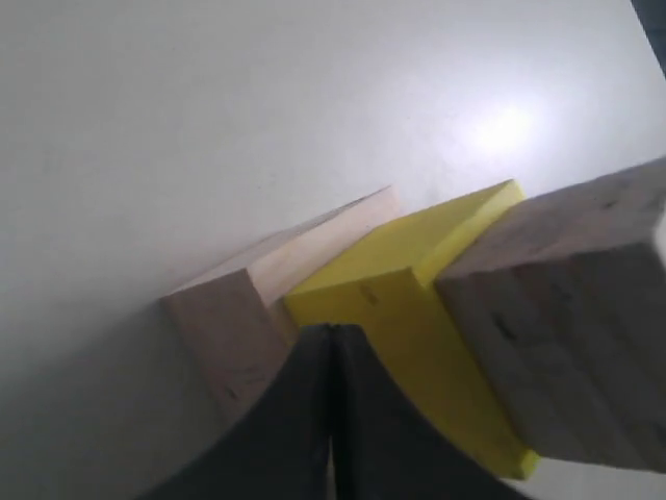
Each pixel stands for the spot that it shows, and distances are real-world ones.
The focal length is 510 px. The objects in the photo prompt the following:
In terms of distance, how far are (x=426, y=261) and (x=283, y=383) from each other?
0.166 ft

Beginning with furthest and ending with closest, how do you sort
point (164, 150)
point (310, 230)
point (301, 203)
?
point (301, 203) > point (164, 150) > point (310, 230)

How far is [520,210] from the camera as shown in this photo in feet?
0.469

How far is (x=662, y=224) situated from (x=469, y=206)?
0.208ft

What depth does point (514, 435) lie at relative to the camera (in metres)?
0.125

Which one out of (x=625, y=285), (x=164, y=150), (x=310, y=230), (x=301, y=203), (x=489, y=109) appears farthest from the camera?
(x=489, y=109)

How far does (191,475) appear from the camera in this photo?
62 mm

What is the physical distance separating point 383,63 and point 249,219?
0.162 metres

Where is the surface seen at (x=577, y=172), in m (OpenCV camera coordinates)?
(0.232, -0.051, 0.487)

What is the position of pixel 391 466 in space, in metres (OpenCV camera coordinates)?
(0.008, 0.030, 0.066)

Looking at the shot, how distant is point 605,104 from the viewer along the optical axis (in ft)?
1.847

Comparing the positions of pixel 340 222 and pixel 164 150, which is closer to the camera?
pixel 340 222

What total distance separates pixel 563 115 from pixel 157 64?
0.396m

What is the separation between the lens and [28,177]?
20.1 cm

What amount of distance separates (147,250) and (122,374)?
51mm

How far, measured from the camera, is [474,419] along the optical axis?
5.01 inches

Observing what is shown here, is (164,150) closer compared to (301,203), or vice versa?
(164,150)

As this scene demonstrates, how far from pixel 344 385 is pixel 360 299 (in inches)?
1.94

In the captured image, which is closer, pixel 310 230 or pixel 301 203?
pixel 310 230

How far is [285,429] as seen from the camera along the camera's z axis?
0.075 m

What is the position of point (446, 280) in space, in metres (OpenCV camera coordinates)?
(0.027, 0.013, 0.119)

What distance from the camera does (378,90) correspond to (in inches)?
13.37

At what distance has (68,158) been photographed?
211 mm
